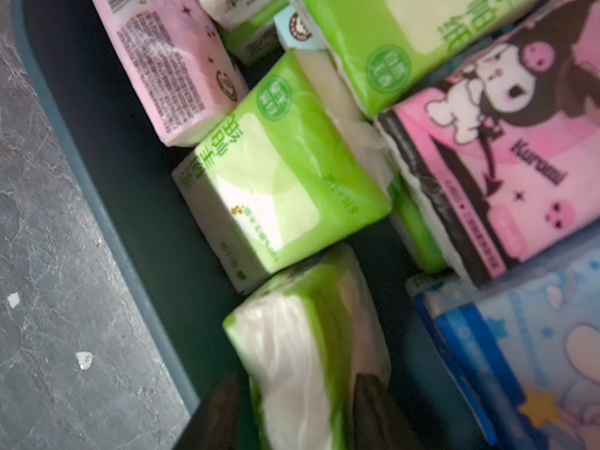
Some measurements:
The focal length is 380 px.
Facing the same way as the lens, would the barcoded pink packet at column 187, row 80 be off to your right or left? left
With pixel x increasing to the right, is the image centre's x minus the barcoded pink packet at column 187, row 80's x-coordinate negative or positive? positive
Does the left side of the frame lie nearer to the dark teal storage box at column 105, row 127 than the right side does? yes
